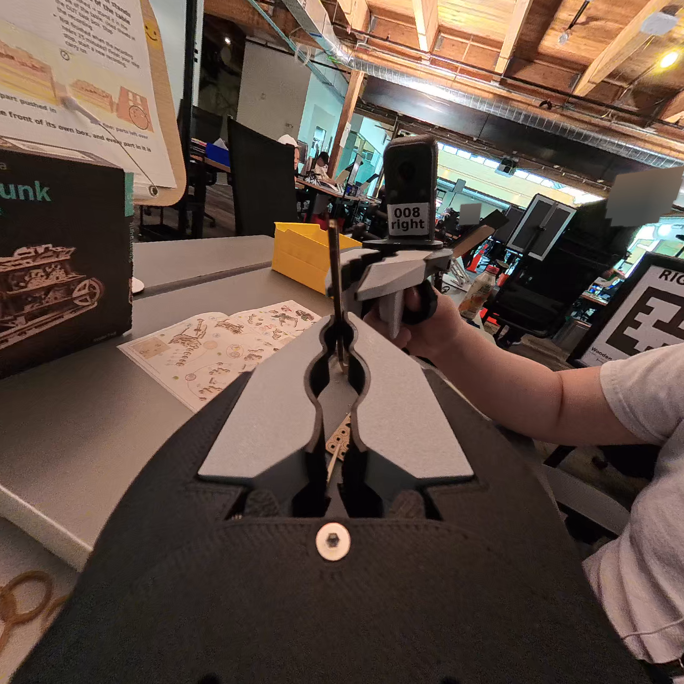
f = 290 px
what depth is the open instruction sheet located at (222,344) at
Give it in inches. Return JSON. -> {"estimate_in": 13.5}
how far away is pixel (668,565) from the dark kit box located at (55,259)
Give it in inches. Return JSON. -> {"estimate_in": 23.1}
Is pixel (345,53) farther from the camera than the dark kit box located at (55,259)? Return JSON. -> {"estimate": true}
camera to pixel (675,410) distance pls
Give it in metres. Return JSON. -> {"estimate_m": 0.304}
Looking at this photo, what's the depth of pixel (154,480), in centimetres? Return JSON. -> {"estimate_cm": 6.4}
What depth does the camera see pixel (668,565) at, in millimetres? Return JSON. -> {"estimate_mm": 259}
